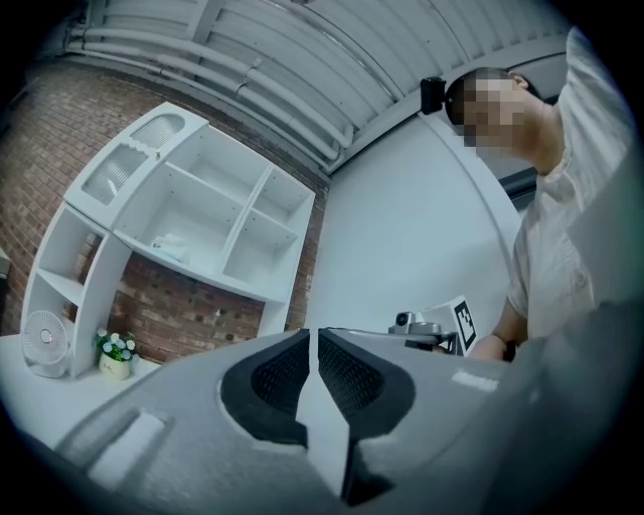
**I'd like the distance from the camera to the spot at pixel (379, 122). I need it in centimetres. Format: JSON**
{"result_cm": 105.0}

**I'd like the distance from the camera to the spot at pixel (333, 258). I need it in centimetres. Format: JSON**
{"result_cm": 103.3}

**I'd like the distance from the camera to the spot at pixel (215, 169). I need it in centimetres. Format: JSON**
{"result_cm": 73.7}

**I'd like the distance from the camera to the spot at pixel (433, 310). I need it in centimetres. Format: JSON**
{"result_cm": 15.8}

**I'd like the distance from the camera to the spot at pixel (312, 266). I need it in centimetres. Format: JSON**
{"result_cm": 114.7}

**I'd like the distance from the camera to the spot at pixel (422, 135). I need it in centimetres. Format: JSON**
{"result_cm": 81.6}

